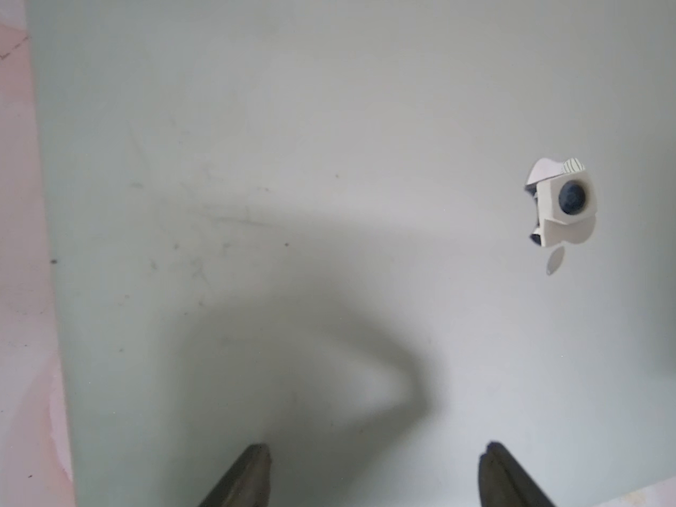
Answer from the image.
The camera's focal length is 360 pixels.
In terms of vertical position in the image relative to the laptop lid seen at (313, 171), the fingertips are further down.
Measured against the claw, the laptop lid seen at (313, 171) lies left.
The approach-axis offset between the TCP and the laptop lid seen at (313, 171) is 40 millimeters.
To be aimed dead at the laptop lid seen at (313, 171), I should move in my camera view up.
